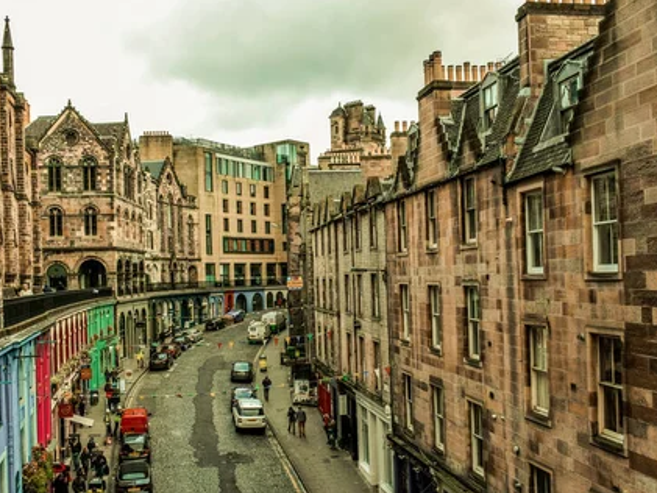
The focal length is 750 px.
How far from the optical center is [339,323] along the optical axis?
36.9m

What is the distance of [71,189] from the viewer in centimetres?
6196

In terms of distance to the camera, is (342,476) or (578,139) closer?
(578,139)

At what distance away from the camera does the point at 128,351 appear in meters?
64.7

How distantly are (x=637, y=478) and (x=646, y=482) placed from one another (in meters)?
0.27

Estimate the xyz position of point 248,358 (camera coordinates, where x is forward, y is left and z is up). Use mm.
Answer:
(63029, 6701, -9393)

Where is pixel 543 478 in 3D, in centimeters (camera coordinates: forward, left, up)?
(1590, -456, -491)

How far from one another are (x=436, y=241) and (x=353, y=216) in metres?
11.4

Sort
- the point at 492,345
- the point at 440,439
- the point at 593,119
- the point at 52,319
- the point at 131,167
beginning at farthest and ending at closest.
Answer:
the point at 131,167 → the point at 52,319 → the point at 440,439 → the point at 492,345 → the point at 593,119

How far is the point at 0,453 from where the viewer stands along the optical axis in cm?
1863

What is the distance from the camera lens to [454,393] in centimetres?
2086

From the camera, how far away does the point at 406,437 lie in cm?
2539

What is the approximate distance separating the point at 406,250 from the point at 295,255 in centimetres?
4934

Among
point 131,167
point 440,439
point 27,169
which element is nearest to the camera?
point 440,439

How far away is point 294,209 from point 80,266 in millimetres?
21057

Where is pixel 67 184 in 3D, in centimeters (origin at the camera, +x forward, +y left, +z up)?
(6197, 2151, 508)

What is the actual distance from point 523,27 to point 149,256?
214 feet

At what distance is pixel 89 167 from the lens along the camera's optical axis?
203ft

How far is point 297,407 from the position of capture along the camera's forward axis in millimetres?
43154

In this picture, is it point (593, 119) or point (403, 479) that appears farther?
point (403, 479)

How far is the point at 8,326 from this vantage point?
67.7 ft

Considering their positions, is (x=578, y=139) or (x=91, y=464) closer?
(x=578, y=139)

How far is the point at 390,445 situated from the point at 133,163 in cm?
4898
